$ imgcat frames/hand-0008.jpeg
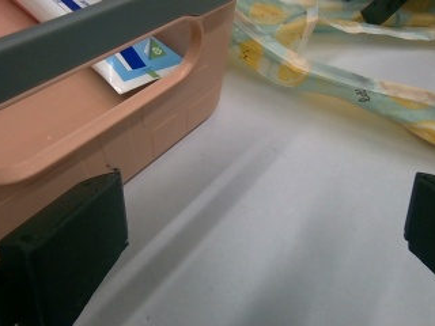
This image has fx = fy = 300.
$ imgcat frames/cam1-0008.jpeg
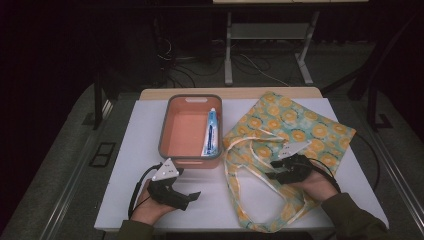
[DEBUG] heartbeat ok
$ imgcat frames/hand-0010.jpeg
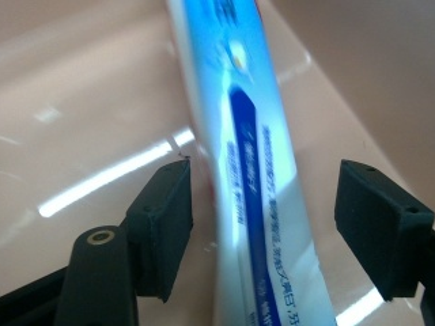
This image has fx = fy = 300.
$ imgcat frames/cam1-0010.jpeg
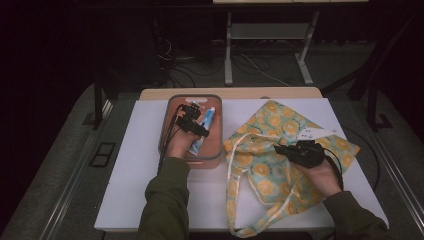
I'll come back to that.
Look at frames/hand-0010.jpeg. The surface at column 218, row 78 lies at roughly 9.5cm from the camera.
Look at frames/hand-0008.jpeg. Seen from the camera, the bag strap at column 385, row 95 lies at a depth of 17.2cm.
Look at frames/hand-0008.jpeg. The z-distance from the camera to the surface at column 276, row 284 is 13.0cm.
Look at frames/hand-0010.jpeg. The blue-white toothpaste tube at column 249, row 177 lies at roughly 9.3cm from the camera.
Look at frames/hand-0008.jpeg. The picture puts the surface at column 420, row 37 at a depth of 24.3cm.
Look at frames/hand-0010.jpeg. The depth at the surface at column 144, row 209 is 7.4cm.
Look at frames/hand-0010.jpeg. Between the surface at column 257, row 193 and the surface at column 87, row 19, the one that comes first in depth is the surface at column 257, row 193.
